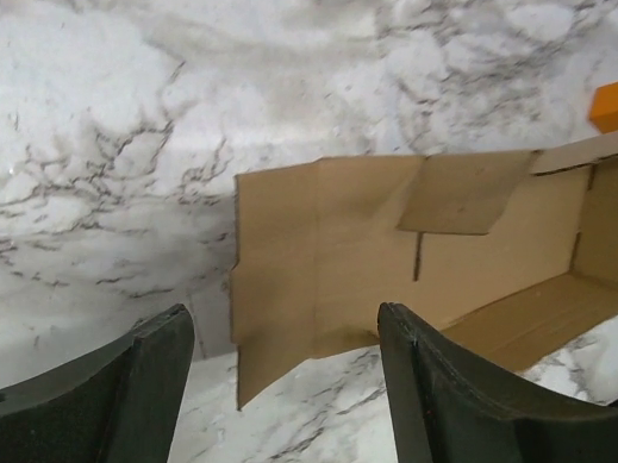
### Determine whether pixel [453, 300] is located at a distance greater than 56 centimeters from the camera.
No.

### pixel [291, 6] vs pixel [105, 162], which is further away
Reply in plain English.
Comparing pixel [291, 6] with pixel [105, 162], the object at greater depth is pixel [291, 6].

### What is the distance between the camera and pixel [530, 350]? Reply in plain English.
In this image, the depth of pixel [530, 350] is roughly 23.1 centimeters.

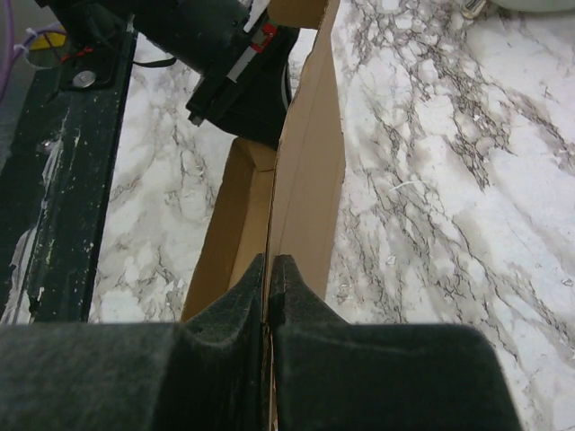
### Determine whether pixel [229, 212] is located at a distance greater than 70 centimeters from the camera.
No.

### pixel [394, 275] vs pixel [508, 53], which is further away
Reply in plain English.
Comparing pixel [394, 275] with pixel [508, 53], the object at greater depth is pixel [508, 53].

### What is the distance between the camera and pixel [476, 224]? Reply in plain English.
In this image, the depth of pixel [476, 224] is roughly 32.3 centimeters.

